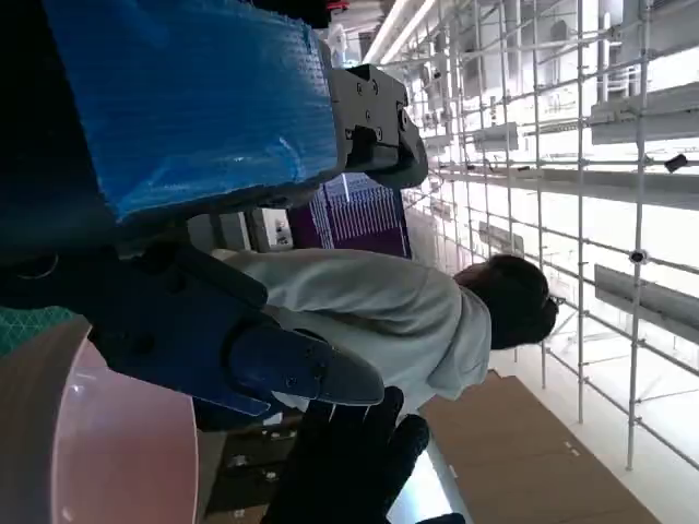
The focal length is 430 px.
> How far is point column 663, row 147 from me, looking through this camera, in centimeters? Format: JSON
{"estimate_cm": 262.8}
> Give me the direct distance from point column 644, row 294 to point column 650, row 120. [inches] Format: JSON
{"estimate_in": 45.4}
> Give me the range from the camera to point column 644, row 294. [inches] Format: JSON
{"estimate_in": 115.3}
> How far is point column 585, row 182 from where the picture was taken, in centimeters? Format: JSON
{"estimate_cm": 324.5}
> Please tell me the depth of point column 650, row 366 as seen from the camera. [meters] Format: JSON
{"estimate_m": 3.024}
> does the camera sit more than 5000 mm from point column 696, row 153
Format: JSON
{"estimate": false}
